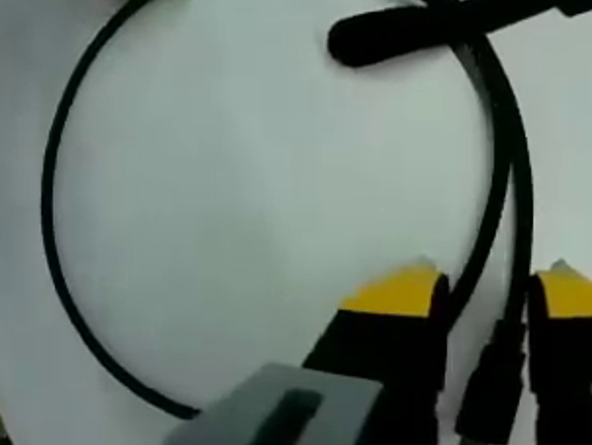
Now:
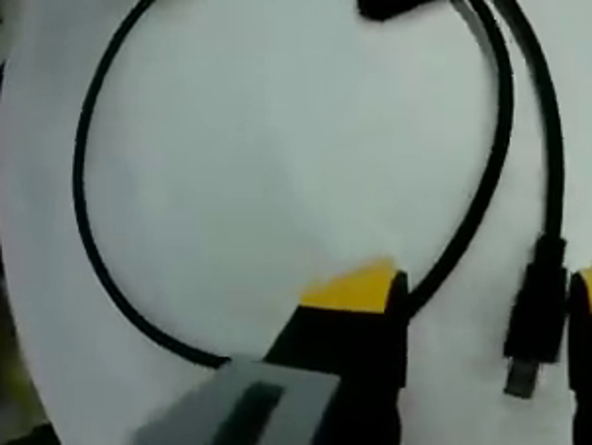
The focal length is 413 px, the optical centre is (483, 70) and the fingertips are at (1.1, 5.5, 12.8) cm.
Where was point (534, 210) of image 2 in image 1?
[501, 282]
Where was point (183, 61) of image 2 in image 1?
[147, 98]
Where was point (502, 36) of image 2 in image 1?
[484, 96]
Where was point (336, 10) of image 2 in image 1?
[307, 52]
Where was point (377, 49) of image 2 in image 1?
[350, 101]
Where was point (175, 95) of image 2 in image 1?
[139, 134]
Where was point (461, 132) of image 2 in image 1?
[438, 197]
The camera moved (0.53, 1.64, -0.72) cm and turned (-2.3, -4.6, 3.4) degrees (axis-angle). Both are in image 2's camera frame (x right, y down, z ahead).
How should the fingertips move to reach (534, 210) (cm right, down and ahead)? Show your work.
Match in image 1: (501, 282)
Lens distortion: too large to triangulate
Depth ≈ 13.3 cm
Right of the camera ≈ 1.7 cm
Down from the camera ≈ 4.7 cm
From the fingertips = (right, down, depth) − fingertips = (1.7, 4.7, 13.3) − (1.1, 5.5, 12.8) = (0.6, -0.8, 0.5) cm
If I closed now, would that point be between the fingertips? maybe
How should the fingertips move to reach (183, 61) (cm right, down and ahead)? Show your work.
Match in image 1: (147, 98)
Lens distortion: too large to triangulate
Depth ≈ 14.9 cm
Right of the camera ≈ -13.4 cm
Down from the camera ≈ -0.4 cm
From the fingertips = (right, down, depth) − fingertips = (-13.4, -0.4, 14.9) − (1.1, 5.5, 12.8) = (-14.5, -5.9, 2.1) cm
If I closed now, would that point be between the fingertips? no
